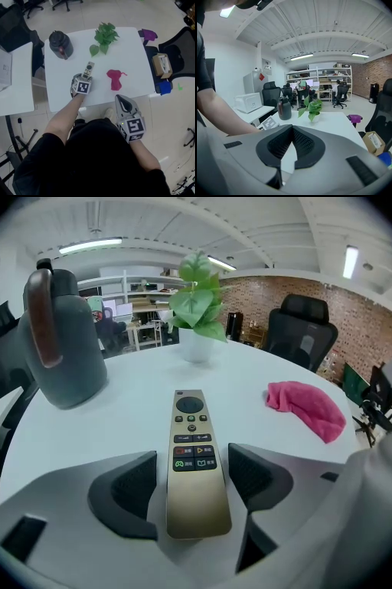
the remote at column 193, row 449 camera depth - 9.4 cm
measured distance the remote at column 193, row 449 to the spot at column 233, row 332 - 458.0 cm
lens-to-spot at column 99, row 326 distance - 100.9 cm
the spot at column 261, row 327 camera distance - 334.8 cm
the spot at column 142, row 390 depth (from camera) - 19.5 cm
